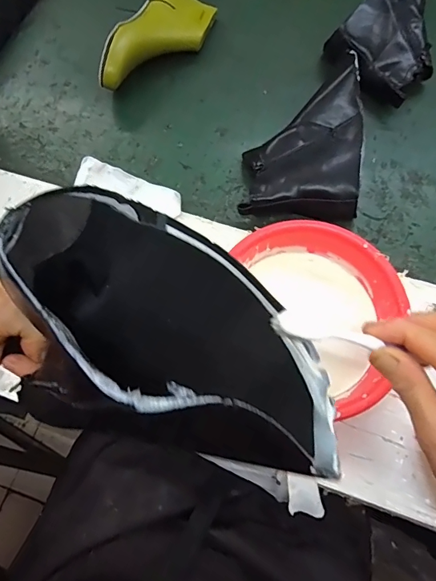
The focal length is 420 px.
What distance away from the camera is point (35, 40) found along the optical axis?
2.217 feet

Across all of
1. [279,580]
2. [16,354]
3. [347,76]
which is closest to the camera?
[16,354]

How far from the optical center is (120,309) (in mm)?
247

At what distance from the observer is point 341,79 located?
20.30 inches

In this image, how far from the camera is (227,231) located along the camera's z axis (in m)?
0.512

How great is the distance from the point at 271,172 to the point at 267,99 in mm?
165

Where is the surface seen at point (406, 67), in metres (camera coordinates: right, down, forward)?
(0.272, -0.322, 0.576)

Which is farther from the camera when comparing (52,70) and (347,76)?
(52,70)

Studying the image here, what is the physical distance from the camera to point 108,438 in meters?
0.513

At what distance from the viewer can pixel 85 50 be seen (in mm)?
659

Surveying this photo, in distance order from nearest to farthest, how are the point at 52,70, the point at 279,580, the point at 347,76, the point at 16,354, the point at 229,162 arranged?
the point at 16,354
the point at 279,580
the point at 347,76
the point at 229,162
the point at 52,70

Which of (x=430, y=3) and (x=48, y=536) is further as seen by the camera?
(x=430, y=3)

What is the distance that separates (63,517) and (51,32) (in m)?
0.730

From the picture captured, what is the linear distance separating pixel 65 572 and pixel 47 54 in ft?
2.369

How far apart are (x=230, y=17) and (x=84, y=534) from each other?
2.544ft

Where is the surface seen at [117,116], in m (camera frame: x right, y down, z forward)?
(-0.157, -0.271, 0.620)

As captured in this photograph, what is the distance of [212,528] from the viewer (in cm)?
46.4

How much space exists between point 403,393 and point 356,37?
55.0 centimetres

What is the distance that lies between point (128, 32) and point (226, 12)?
8.37 inches

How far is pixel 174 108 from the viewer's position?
2.045 ft

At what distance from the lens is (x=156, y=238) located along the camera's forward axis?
0.244 m

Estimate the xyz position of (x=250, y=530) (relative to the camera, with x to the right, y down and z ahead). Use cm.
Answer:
(3.5, 25.4, 47.1)

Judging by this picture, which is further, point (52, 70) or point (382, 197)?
point (52, 70)
